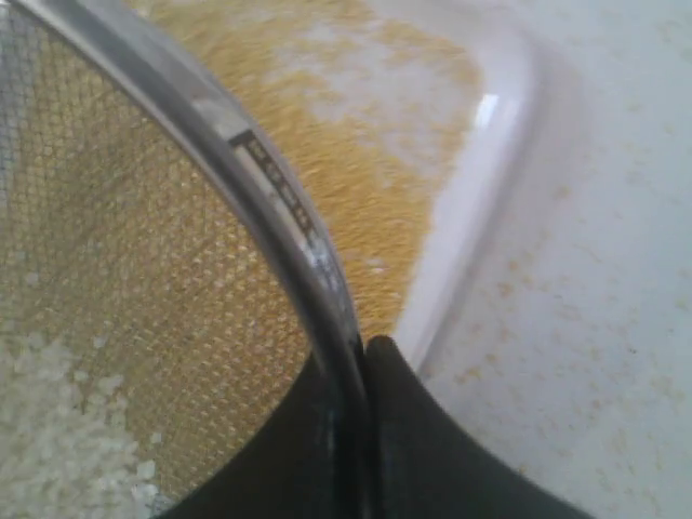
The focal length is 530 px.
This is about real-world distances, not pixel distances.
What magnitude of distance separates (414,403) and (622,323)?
0.15m

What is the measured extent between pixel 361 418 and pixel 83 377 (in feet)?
0.32

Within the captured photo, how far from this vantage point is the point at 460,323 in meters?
0.21

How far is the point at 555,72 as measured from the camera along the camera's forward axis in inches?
7.38

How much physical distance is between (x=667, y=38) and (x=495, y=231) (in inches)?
3.40

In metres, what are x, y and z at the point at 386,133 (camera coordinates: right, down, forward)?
(0.015, -0.037, 0.187)

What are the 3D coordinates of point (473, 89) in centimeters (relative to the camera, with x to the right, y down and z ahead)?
(4.4, -5.1, 18.5)

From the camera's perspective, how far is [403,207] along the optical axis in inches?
7.37

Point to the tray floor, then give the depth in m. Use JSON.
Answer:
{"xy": [357, 184], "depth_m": 0.185}

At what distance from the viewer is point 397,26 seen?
0.18m

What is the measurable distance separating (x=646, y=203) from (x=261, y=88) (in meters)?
0.14

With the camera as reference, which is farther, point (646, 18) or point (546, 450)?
point (546, 450)

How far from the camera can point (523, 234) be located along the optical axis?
0.20m

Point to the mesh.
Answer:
(120, 280)

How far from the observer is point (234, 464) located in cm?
7.2

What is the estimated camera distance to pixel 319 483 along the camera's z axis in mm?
66

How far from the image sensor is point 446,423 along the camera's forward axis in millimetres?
80

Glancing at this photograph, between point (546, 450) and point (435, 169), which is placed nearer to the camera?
point (435, 169)
